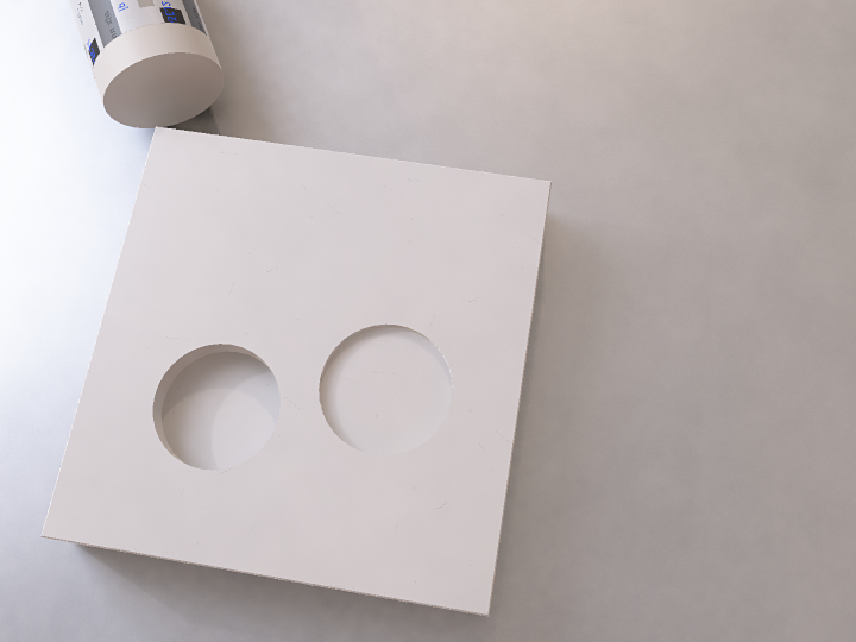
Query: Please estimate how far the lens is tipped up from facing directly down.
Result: Roughly 17°.
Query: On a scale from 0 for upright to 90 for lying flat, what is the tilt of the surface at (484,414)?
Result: Roughly 90°.
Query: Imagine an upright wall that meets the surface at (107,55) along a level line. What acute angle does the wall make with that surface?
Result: Roughly 55°.
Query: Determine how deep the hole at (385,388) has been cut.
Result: Roughly 0.3cm.
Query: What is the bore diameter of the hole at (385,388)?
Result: Roughly 5.0cm.
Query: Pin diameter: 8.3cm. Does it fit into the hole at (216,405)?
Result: No.
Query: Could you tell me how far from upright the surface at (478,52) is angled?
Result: Roughly 90°.
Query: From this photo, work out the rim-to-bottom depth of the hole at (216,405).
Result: Roughly 1.1cm.
